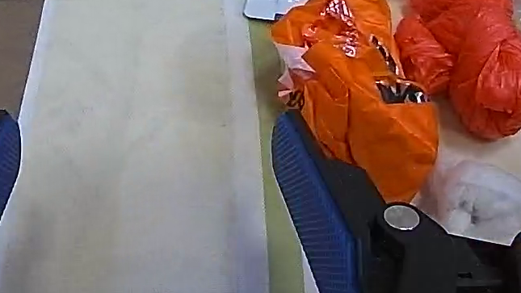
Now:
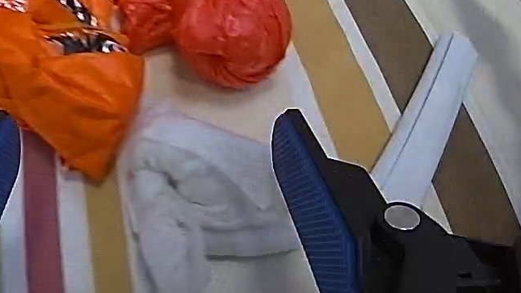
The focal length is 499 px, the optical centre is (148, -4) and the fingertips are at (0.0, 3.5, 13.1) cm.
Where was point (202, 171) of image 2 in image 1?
[510, 212]
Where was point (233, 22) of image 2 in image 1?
out of view
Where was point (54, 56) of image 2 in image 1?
[385, 104]
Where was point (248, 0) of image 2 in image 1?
out of view
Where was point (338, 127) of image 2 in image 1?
out of view
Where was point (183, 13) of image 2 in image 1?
[478, 73]
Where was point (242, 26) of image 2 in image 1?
out of view
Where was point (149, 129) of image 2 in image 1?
[465, 175]
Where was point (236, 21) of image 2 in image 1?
out of view
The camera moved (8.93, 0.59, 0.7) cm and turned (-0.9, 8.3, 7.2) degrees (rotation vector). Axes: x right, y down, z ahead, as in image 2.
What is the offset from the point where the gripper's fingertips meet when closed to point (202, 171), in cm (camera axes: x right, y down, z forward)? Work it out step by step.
In image 1: (510, 212)
Lens distortion: too large to triangulate
Estimated depth ≈ 12.6 cm
Right of the camera ≈ 1.4 cm
Down from the camera ≈ 4.6 cm
Offset = (right, down, depth) − fingertips = (1.4, 4.6, 12.6) − (0.0, 3.5, 13.1) = (1.4, 1.1, -0.5) cm
Between the fingers? yes
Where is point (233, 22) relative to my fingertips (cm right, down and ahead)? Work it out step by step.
In image 1: out of view, so can't triangulate
Estimated depth ≈ 15.3 cm
Right of the camera = (x − centre x) × depth / focal length = (233 − 148) × 15.3 / 499 = 2.6 cm
Down from the camera = (y − centre y) × depth / focal length = (22 − (-4)) × 15.3 / 499 = 0.8 cm
Offset = (right, down, depth) − fingertips = (2.6, 0.8, 15.3) − (0.0, 3.5, 13.1) = (2.6, -2.7, 2.2) cm
Between the fingers? no
